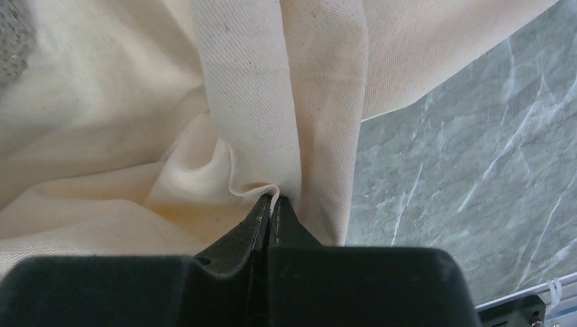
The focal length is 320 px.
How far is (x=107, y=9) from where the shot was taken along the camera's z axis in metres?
0.115

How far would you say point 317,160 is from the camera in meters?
0.142

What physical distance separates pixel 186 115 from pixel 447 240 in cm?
20.4

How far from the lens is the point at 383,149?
0.180 metres

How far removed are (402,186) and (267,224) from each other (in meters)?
0.122

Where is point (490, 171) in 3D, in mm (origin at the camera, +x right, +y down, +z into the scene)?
(130, 5, 201)

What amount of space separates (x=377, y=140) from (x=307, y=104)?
5.7cm

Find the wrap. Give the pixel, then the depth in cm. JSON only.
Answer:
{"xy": [271, 190], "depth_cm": 13.8}

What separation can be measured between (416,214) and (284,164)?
0.125 metres

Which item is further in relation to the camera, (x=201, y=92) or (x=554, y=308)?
(x=554, y=308)

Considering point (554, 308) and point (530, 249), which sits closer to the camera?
point (530, 249)

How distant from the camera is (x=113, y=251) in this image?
13.9 cm

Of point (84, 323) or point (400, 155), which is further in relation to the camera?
point (400, 155)

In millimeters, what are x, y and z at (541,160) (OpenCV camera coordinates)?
(164, -2, 202)

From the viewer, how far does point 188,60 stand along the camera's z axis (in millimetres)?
130

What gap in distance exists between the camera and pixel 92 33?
0.118 meters

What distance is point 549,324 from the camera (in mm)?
337

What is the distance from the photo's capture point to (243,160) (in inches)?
5.09
